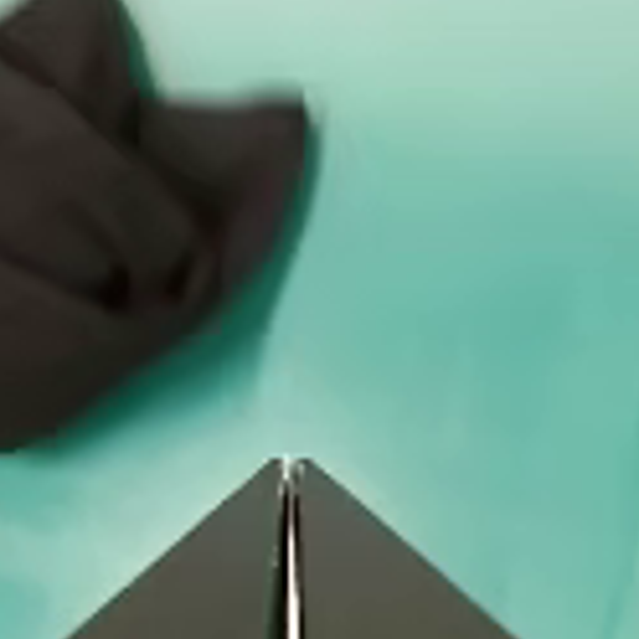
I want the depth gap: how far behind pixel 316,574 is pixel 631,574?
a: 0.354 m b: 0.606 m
a
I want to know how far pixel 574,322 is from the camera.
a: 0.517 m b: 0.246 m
a
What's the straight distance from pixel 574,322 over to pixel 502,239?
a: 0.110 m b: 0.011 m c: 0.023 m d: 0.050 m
d
